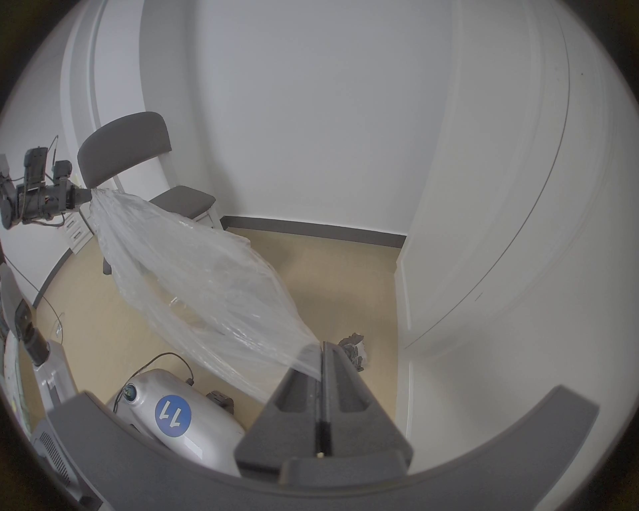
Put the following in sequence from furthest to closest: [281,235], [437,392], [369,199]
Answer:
[281,235], [369,199], [437,392]

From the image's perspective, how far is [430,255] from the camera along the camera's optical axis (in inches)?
16.52

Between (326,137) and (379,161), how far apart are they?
24.0 cm

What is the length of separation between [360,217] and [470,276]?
0.659 metres

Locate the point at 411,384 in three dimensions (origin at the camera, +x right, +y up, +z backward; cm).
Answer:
(24.2, -34.0, -35.8)

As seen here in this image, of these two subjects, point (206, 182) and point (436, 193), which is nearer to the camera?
point (436, 193)

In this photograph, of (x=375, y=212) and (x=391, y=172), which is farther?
(x=375, y=212)

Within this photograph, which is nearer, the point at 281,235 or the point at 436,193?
the point at 436,193

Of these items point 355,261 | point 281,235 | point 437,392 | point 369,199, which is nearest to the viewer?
point 437,392

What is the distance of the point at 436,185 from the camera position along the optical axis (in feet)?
1.344

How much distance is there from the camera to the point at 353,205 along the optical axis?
822 mm

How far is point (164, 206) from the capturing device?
43.9 centimetres

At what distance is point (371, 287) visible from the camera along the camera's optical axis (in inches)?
29.65

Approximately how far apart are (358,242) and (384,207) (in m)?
0.255

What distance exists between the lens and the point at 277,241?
981 mm

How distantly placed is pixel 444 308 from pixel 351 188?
0.632m

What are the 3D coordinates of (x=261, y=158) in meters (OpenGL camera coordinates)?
(-0.282, 0.465, -0.736)

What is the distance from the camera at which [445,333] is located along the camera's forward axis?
0.285 metres

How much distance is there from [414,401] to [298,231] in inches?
36.32

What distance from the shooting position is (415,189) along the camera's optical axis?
0.690 meters

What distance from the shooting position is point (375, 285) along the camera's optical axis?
2.488ft

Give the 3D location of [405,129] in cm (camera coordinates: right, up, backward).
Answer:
(33.1, 49.0, -53.2)

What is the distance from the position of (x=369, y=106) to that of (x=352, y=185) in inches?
13.49
